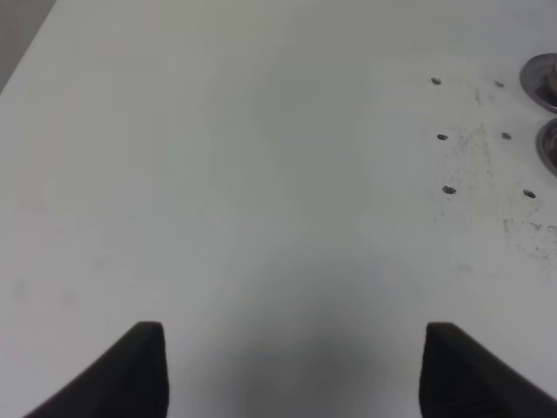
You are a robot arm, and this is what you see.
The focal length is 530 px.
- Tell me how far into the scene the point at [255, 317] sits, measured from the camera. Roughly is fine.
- It's roughly 0.38 metres from the lens.
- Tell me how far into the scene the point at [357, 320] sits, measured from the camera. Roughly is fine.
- It's roughly 0.38 metres from the lens.
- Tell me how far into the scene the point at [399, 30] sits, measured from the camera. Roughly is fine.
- It's roughly 0.59 metres from the lens.
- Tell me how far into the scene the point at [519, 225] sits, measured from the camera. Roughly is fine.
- It's roughly 0.44 metres from the lens.
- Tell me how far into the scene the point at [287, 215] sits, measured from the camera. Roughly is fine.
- It's roughly 0.43 metres from the lens.
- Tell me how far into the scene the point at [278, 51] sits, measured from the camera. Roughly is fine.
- It's roughly 0.55 metres from the lens.
